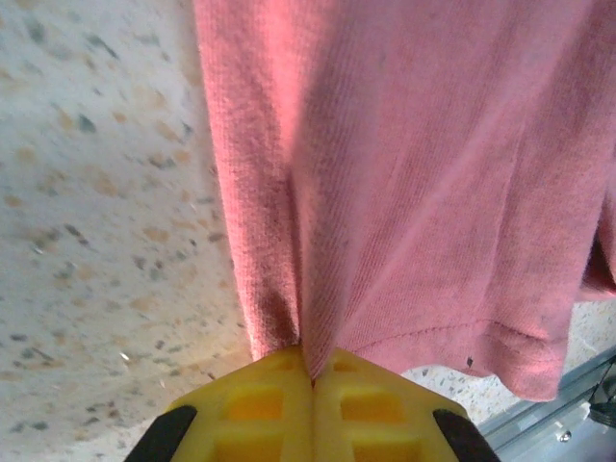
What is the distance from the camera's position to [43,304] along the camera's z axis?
63mm

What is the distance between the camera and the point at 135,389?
0.08m

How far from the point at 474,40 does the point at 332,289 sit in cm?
5.8

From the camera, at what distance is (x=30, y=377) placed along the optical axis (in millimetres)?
68

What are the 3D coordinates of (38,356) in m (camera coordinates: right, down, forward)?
(-0.048, 0.023, 0.066)

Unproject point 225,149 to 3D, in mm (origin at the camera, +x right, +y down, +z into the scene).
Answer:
(-14, -13, 62)

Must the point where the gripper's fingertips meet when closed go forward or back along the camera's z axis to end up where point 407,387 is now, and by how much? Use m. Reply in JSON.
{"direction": "back", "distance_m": 0.023}

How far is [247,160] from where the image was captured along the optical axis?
0.06m

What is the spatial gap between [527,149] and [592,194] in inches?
1.04

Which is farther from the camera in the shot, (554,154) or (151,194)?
(554,154)

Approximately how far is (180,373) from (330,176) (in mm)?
55

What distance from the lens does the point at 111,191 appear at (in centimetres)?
5.9

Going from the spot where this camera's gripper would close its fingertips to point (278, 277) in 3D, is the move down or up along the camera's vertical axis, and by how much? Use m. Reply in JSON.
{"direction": "up", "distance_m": 0.024}

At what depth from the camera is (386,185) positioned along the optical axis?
3.24 inches

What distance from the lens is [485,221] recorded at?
10.9 centimetres

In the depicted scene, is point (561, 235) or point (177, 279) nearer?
point (177, 279)

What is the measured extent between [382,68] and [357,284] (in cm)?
5.0

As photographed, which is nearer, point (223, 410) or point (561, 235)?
point (223, 410)

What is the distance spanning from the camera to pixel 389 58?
0.07 m

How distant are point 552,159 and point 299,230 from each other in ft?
0.26

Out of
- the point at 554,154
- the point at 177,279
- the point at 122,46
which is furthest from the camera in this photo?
the point at 554,154

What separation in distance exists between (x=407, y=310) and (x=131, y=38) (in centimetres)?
9.3

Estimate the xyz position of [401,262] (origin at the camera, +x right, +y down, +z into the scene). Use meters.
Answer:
(0.025, 0.008, 0.099)

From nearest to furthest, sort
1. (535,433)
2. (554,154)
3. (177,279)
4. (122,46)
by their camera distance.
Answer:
(122,46), (177,279), (554,154), (535,433)

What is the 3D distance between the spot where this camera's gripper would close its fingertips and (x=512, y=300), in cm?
7.5

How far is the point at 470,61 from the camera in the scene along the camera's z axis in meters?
0.08

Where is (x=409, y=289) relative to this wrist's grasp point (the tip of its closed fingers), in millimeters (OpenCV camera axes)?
(27, -18, 13)
